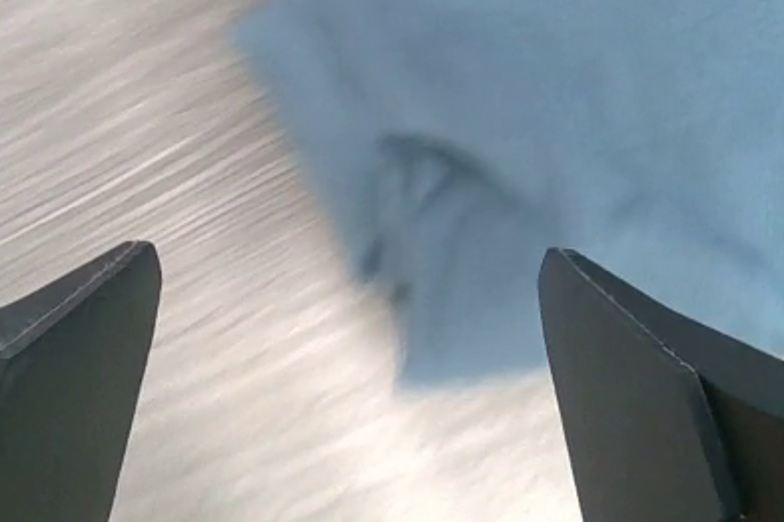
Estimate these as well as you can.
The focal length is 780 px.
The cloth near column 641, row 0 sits 7.0 in from the camera.
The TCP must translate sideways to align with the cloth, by 2.6 in right.
